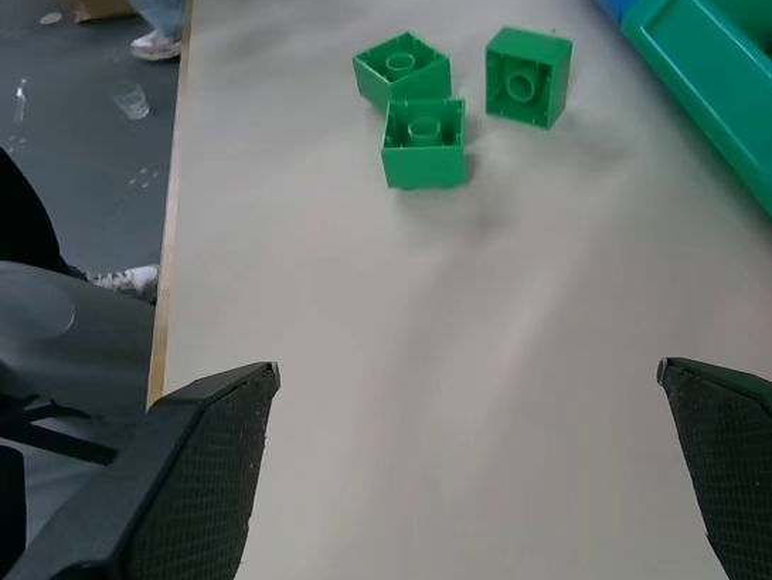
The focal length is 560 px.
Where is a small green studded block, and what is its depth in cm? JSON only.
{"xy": [527, 64], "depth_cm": 24.2}
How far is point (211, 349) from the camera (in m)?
0.210
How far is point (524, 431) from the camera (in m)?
0.181
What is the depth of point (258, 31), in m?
0.334
